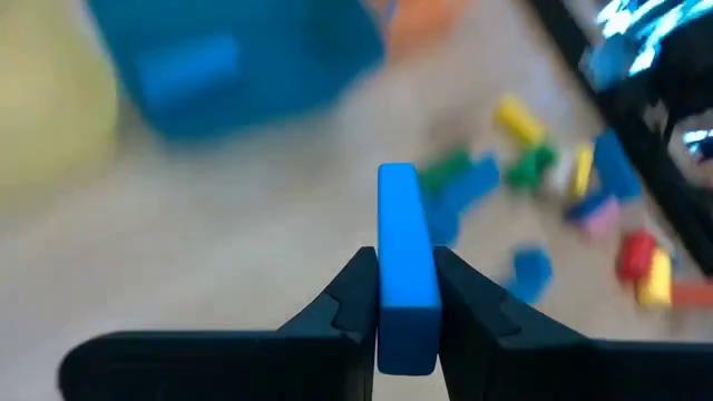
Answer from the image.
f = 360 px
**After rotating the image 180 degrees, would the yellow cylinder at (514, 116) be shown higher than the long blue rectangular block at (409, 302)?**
no

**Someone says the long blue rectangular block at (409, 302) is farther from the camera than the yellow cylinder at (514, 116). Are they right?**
no

